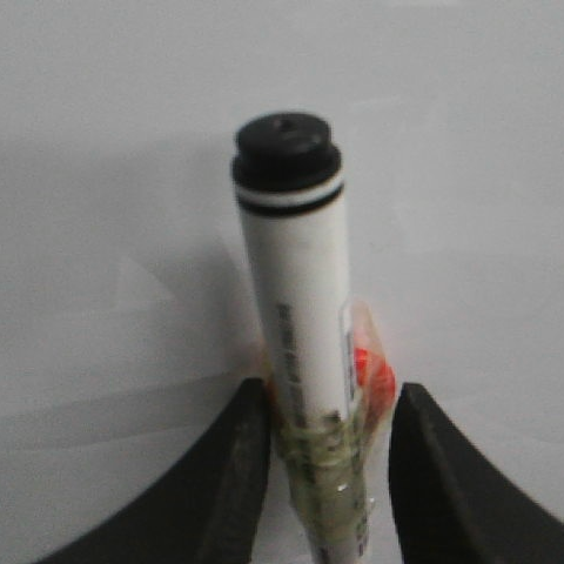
Operator: to get to the marker at pixel (301, 307), which way does the gripper go and how far on each axis
Spell it out.
Robot: Left: one centimetre, up: three centimetres and back: two centimetres
